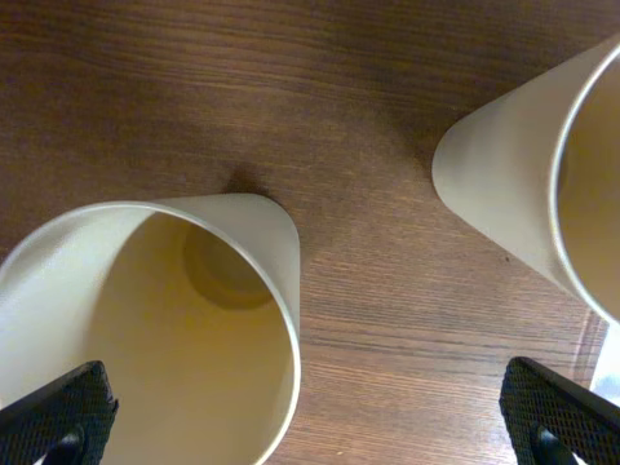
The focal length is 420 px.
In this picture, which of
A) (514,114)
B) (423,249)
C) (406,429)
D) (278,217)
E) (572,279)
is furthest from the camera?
(406,429)

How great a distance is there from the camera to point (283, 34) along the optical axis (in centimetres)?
25.9

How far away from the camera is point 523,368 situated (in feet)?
0.288

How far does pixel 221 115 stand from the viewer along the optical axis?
0.270 m

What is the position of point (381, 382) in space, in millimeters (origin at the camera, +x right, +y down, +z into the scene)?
(50, 106, 293)

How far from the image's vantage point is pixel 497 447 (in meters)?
0.296

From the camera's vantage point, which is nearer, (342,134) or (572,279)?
(572,279)

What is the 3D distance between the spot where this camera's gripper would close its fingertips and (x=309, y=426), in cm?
23.3

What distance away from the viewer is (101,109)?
0.274 meters

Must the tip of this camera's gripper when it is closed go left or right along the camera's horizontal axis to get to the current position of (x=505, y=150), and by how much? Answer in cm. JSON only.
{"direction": "right", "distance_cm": 6.3}

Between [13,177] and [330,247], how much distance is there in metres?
0.221

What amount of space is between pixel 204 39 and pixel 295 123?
7.7 centimetres

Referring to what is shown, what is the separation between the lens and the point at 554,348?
282mm

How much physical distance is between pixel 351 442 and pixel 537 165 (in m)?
0.259

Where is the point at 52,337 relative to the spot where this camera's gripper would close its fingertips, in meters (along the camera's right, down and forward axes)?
(-0.091, 0.004, 0.054)

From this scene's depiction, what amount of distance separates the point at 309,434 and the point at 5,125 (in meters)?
0.300

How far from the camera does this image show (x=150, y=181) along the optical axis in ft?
0.917

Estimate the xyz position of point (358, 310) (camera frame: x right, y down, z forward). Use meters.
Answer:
(0.033, 0.053, 0.286)

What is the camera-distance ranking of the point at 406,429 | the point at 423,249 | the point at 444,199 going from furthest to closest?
the point at 406,429 > the point at 423,249 > the point at 444,199

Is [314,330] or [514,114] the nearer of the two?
[514,114]

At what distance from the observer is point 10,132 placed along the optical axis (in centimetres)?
28.0

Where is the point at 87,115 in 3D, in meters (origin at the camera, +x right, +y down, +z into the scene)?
(-0.147, -0.077, 0.275)

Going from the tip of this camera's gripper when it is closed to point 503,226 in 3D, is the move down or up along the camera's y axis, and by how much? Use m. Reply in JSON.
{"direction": "up", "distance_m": 0.036}

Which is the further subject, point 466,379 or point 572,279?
point 466,379

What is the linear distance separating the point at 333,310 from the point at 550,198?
199 millimetres

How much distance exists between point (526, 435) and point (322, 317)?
206mm

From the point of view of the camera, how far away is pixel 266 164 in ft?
0.896
